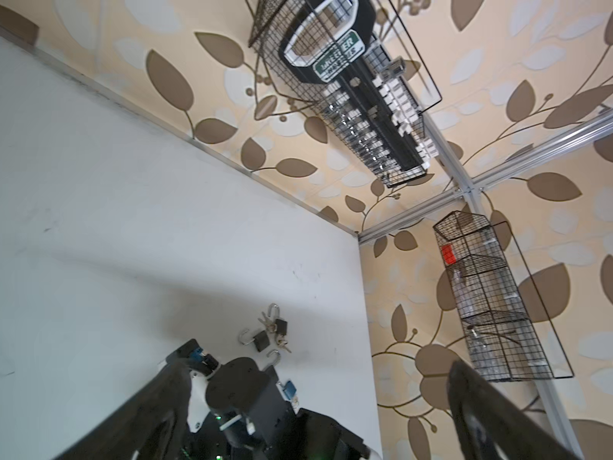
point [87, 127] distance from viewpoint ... 477 millimeters
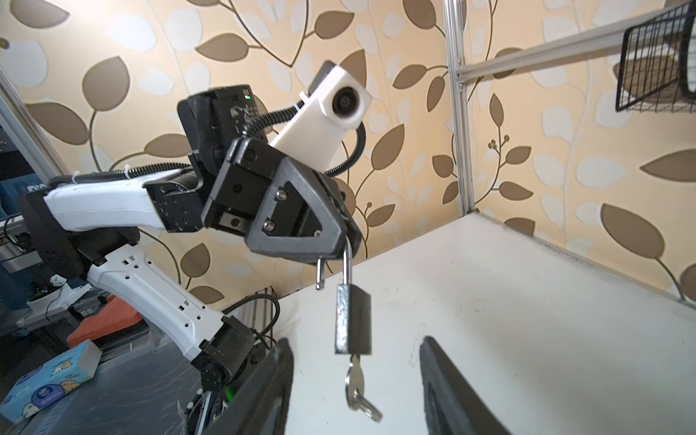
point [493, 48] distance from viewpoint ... 624 millimeters
